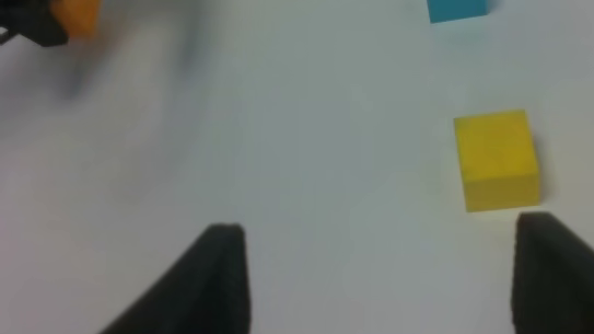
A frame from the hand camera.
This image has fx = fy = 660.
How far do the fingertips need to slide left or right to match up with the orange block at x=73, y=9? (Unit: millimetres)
left by 171
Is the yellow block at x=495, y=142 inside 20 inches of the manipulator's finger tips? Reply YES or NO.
YES
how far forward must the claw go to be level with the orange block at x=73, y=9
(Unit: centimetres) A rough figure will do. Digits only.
30
